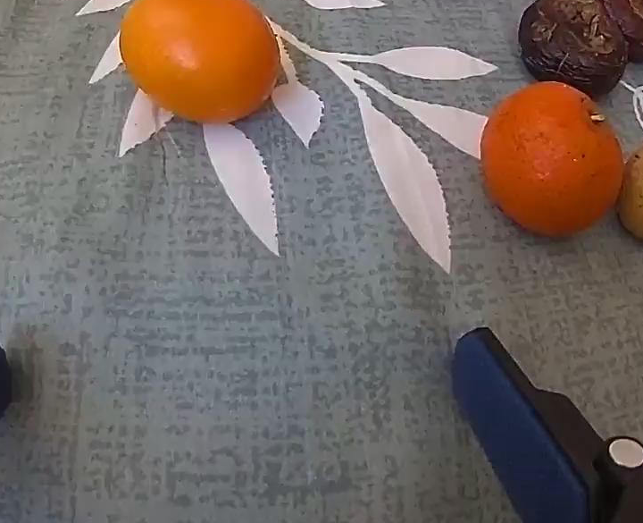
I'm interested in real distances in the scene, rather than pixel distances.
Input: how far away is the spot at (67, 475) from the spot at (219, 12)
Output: 11.5 cm
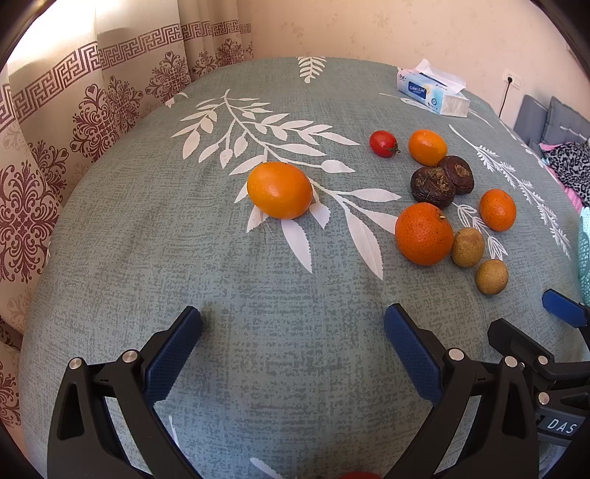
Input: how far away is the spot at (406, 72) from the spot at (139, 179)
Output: 47.4 cm
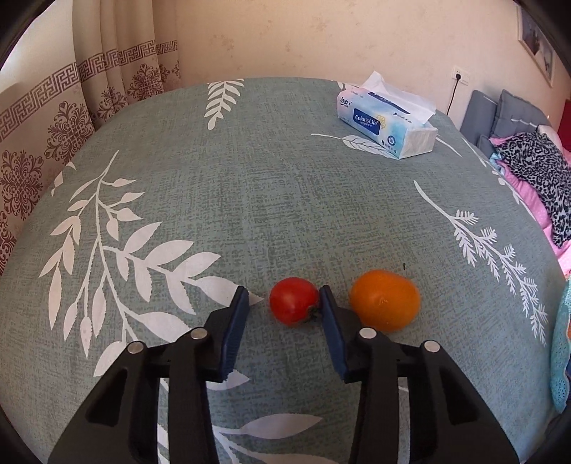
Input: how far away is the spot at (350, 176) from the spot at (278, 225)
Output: 9.2 cm
